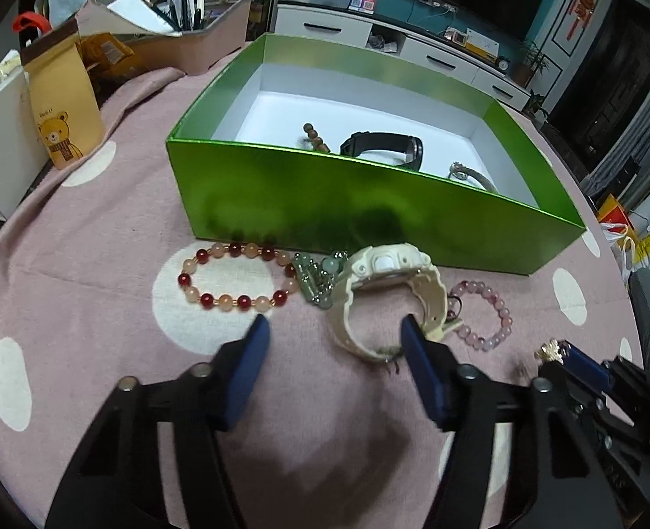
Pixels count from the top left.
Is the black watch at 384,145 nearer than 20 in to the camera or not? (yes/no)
yes
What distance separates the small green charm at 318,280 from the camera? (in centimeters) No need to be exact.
15 cm.
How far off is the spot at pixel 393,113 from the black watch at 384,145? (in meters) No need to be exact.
roughly 0.09 m
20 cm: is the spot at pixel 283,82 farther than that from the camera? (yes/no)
yes
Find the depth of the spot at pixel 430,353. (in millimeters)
Depth: 89 mm.
